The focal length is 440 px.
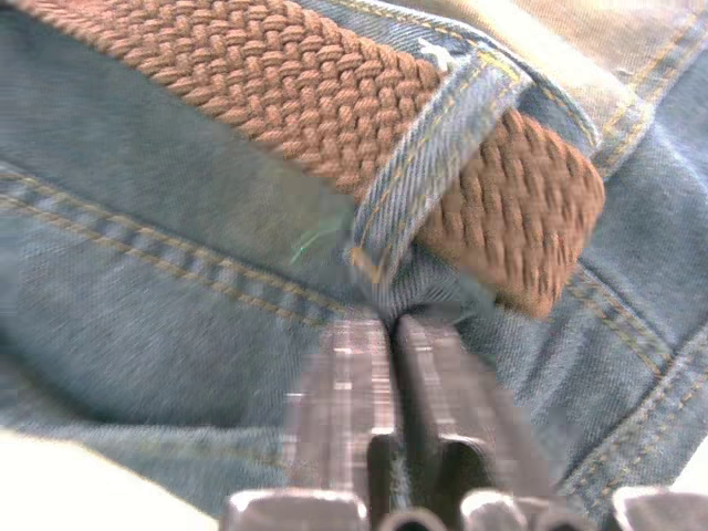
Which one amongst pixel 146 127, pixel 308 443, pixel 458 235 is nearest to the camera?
pixel 308 443

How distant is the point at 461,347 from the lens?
3.02 inches

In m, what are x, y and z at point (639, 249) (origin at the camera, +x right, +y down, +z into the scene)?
(0.075, -0.004, 0.114)

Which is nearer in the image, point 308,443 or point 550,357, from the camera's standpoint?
point 308,443

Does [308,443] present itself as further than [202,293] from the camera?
No

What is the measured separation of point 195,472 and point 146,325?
0.036m

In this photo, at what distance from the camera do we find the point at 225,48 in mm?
102

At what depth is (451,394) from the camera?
6.6cm

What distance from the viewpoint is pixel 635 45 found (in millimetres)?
133

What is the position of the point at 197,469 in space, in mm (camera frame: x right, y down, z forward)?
(-37, 48, 101)

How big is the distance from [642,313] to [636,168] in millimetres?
38

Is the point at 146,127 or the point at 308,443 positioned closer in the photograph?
the point at 308,443

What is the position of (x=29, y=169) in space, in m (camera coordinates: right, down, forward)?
(-0.085, -0.024, 0.113)

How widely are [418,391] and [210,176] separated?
77 millimetres

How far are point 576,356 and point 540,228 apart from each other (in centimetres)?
3.5

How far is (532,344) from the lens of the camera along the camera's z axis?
104mm

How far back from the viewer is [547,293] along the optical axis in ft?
0.328

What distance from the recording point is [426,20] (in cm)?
11.0

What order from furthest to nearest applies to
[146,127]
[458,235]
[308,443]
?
[146,127]
[458,235]
[308,443]

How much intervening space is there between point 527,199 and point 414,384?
0.164 ft

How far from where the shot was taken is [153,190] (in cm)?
11.3

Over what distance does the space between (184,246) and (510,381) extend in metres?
0.086

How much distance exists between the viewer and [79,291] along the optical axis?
10.6 cm
